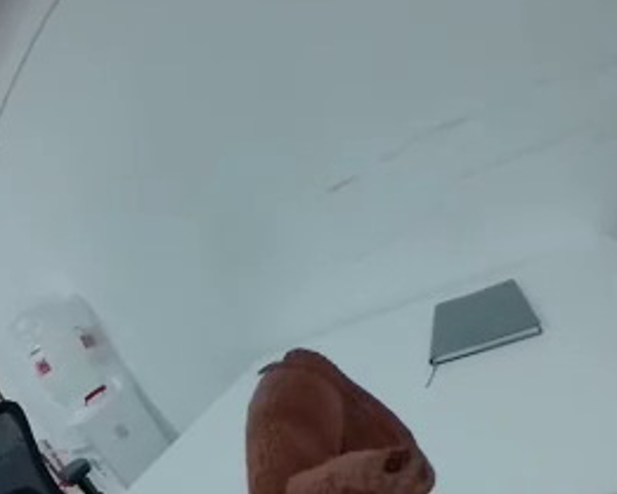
farther from camera (the cloth at (325, 471) vs point (485, 412))	Point (485, 412)
farther from camera (point (358, 180) vs point (48, 313))	Point (48, 313)
farther from camera (point (154, 395) vs point (509, 164))	Point (154, 395)
